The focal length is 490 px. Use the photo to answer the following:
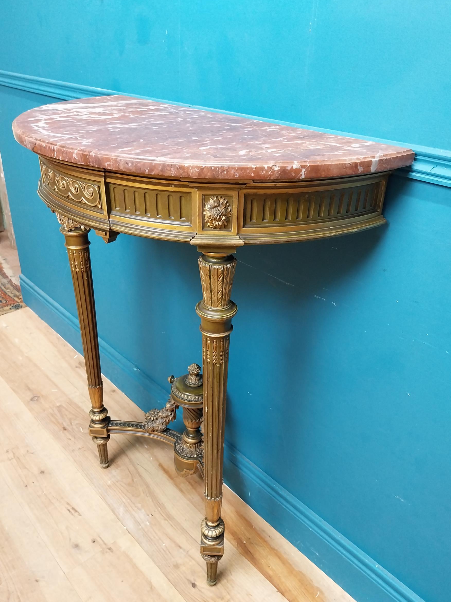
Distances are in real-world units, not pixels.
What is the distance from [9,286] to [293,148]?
2450mm

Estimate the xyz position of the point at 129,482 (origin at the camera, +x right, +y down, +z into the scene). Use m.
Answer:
(-0.32, 0.61, 1.64)

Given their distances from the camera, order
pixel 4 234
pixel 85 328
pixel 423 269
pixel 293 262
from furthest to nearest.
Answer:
pixel 4 234 > pixel 85 328 > pixel 293 262 > pixel 423 269

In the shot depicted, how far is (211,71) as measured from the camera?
1254mm

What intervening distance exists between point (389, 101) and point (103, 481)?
1.41 meters

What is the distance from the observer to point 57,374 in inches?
85.2

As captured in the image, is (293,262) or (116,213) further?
(293,262)

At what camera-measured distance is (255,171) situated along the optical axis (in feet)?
2.52

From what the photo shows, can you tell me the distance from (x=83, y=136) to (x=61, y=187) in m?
0.14

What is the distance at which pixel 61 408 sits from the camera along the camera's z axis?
1968 millimetres

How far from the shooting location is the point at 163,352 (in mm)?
1795

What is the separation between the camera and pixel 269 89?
1.14 meters

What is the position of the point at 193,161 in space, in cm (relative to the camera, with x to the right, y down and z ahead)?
(-5, -22, 77)

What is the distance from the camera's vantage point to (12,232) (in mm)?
3389

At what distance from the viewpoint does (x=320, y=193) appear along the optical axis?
855 mm

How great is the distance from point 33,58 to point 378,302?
164 cm

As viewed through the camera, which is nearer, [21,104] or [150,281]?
[150,281]

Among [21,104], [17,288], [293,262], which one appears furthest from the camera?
[17,288]

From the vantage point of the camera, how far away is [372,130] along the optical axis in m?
0.99

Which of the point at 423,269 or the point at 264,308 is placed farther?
the point at 264,308

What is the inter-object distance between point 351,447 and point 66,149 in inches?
37.7

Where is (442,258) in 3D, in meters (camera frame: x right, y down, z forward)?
(0.43, -0.08, 0.97)

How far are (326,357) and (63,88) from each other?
134 cm
